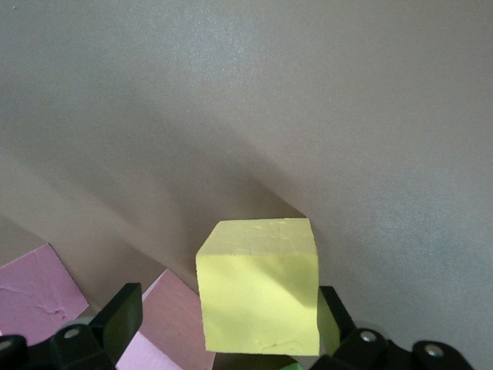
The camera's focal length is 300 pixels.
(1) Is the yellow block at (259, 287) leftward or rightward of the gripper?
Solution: Right
